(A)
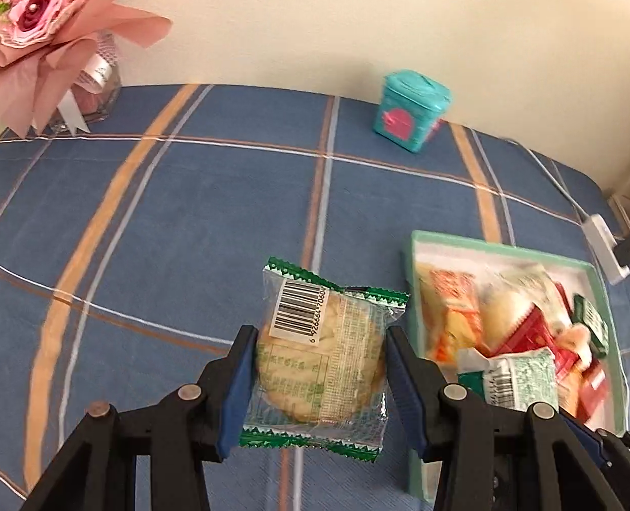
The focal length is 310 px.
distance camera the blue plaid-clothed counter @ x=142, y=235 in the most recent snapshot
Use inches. approximately 10.6 inches
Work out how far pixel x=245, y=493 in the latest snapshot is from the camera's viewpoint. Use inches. approximately 6.7 inches
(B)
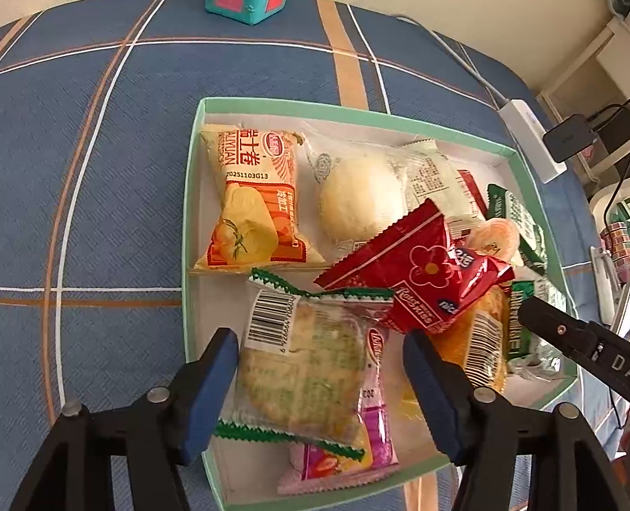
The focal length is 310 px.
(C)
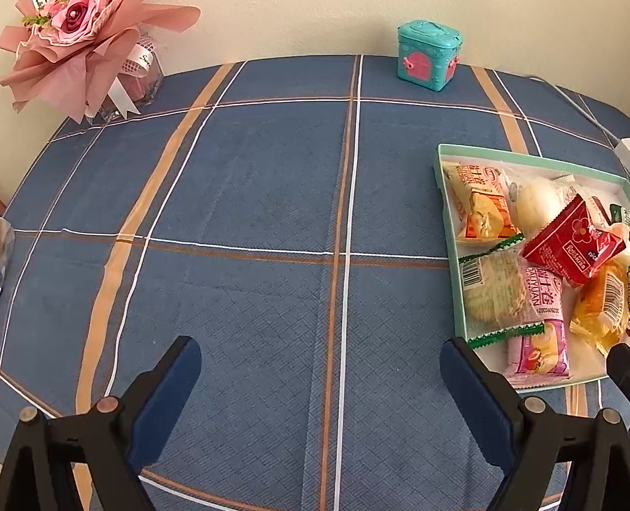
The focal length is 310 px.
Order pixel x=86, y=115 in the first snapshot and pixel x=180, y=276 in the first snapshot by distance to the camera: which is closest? pixel x=180, y=276 in the first snapshot
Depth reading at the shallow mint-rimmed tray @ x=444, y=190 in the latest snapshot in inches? approximately 9.7 inches
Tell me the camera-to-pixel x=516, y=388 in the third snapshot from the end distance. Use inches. approximately 4.3 inches
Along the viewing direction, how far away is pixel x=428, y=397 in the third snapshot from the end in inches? approximately 2.9 inches
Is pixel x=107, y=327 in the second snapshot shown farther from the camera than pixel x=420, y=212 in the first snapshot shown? no
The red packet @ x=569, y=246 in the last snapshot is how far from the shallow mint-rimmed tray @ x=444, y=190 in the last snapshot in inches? approximately 4.6 inches
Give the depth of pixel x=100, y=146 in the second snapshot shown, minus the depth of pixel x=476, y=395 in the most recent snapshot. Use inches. 3.5 inches
